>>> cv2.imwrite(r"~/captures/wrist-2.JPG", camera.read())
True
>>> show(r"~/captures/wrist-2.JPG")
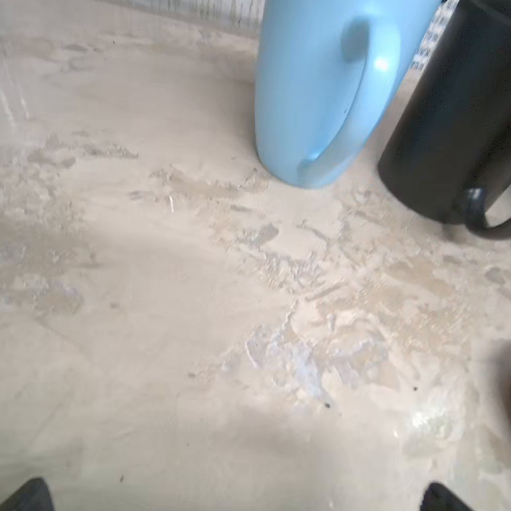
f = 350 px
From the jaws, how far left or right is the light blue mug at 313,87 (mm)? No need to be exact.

Right 35 mm.

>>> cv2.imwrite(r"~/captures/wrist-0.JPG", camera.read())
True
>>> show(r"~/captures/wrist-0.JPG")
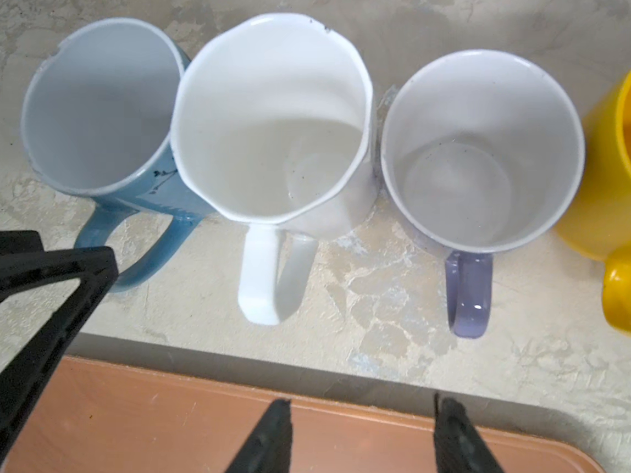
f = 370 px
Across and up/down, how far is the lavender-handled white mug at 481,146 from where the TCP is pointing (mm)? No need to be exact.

Right 80 mm, up 15 mm.

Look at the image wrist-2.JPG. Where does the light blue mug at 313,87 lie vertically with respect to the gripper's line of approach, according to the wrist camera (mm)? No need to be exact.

Up 97 mm.

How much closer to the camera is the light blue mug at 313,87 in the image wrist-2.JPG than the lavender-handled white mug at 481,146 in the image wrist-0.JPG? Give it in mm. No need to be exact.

69 mm.

